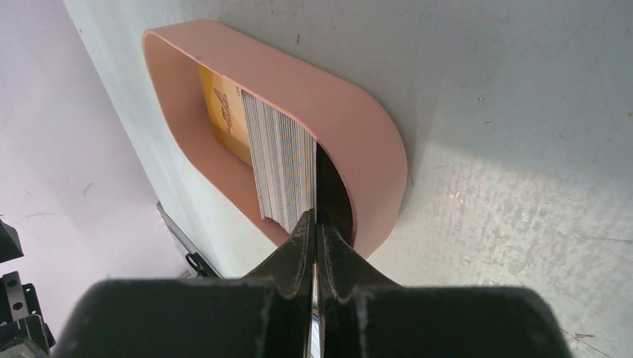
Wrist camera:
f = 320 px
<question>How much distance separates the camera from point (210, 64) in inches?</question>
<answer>Approx. 5.9in.</answer>
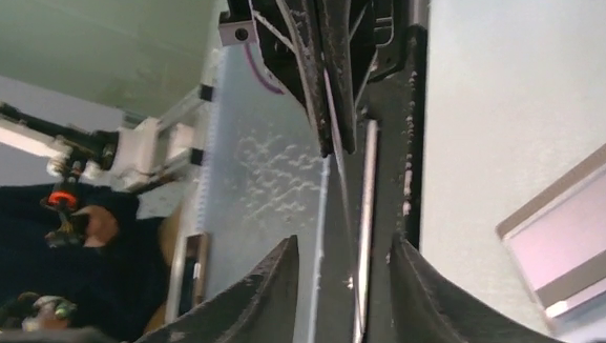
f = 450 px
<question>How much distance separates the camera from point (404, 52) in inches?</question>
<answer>Approx. 16.9in.</answer>
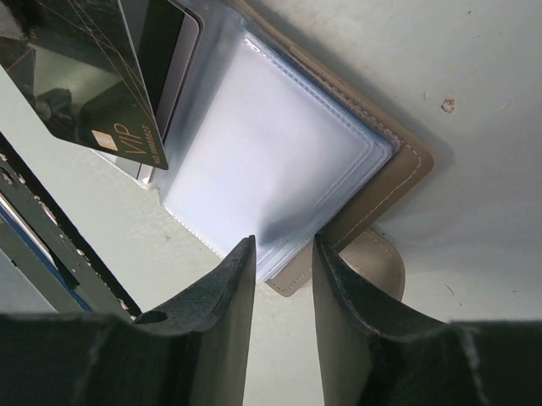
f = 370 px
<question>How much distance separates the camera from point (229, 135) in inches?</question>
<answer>Approx. 5.3in.</answer>
